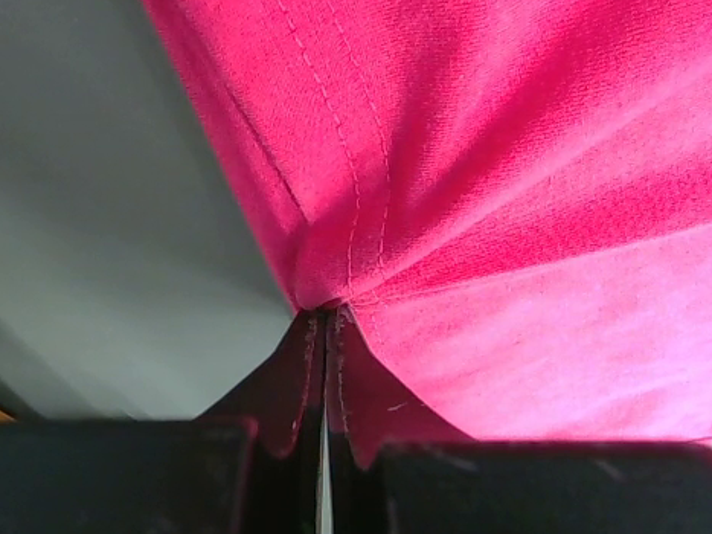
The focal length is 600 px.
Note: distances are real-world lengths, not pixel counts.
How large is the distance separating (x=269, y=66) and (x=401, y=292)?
0.065 meters

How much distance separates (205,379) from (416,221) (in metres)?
0.088

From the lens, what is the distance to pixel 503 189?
0.121 m

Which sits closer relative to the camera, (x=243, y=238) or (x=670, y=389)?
(x=243, y=238)

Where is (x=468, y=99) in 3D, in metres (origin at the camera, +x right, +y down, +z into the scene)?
(0.020, -0.030, 0.108)

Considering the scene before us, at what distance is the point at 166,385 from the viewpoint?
0.178m

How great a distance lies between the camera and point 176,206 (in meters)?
0.124

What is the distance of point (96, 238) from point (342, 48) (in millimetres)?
70

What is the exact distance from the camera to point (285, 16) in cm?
9.6

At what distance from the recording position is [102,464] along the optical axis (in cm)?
3.3

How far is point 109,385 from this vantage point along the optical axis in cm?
17.5

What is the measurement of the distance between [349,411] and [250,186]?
0.182ft

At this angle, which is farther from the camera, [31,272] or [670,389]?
[670,389]

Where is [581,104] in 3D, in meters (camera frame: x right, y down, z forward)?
(0.040, -0.029, 0.107)

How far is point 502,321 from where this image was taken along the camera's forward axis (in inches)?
6.38

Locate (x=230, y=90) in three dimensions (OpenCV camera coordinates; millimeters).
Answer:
(-22, -31, 103)

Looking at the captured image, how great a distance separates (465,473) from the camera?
0.109ft

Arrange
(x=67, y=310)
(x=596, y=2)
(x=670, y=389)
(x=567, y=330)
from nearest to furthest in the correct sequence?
(x=596, y=2) → (x=67, y=310) → (x=567, y=330) → (x=670, y=389)

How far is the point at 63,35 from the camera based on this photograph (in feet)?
0.307

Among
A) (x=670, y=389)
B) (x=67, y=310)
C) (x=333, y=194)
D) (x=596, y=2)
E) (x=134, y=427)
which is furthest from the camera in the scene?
(x=670, y=389)

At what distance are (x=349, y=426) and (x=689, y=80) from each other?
3.43 inches

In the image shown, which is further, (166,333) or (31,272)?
(166,333)

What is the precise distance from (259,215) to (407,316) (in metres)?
0.050
